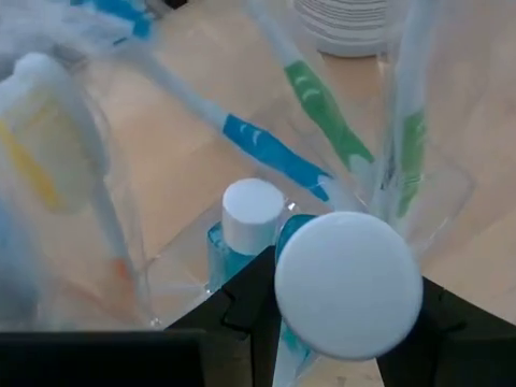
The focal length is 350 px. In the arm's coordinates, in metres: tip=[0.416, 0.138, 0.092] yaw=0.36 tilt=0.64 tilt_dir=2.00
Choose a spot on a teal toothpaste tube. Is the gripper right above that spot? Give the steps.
Teal toothpaste tube: at (347, 284)
Where the gripper would land: (318, 257)
Offset right in the picture ~ 0.004 m
Offset up in the picture ~ -0.010 m
Picture right, in the arm's axes = (cos(yaw), sin(yaw)) = (cos(0.36), sin(0.36)) = (0.936, 0.352)
Picture up, in the arm's axes = (-sin(yaw), cos(yaw)) = (-0.352, 0.936)
Move = offset right * picture right + offset up * picture up = 0.004 * (0.936, 0.352) + (-0.010) * (-0.352, 0.936) = (0.007, -0.008) m
Goal = tip + move = (0.416, 0.138) + (0.007, -0.008) = (0.423, 0.130) m
Length of the move = sqrt(0.007**2 + (-0.008)**2) = 0.011 m
Lined up (within 0.02 m)? 0.011 < 0.02, so yes
